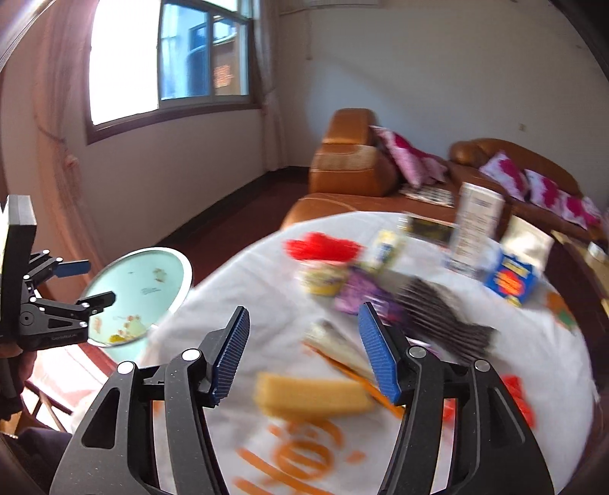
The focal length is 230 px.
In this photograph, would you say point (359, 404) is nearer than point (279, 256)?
Yes

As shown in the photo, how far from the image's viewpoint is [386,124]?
215.8cm

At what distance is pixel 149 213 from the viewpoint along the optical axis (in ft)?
4.070

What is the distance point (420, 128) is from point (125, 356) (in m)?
2.775

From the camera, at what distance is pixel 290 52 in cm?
195.8

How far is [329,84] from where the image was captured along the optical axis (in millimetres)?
2095

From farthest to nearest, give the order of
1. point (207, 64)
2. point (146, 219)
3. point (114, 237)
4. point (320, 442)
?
point (207, 64) → point (146, 219) → point (114, 237) → point (320, 442)

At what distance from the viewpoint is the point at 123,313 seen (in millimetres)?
359

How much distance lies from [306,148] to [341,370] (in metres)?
2.691

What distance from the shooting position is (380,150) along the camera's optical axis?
128.4 centimetres

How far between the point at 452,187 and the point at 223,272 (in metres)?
1.729

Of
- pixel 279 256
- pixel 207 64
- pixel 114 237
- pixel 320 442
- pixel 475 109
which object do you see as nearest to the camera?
pixel 320 442

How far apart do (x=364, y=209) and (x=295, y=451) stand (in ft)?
3.172

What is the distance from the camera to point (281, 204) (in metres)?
2.117

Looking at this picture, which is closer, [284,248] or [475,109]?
[284,248]

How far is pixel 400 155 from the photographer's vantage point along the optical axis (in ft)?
4.136

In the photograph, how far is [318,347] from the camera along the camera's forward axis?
0.201 m

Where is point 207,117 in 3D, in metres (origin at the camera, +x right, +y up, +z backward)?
(-0.723, 1.026, -1.503)

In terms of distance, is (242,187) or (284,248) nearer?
(284,248)

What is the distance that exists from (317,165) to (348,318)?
1.067 metres

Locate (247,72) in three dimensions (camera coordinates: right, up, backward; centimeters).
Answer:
(-54.8, 180.3, -183.6)

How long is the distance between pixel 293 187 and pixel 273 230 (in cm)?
95.4

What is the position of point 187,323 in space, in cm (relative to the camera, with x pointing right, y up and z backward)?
(-11.9, -7.6, -21.7)
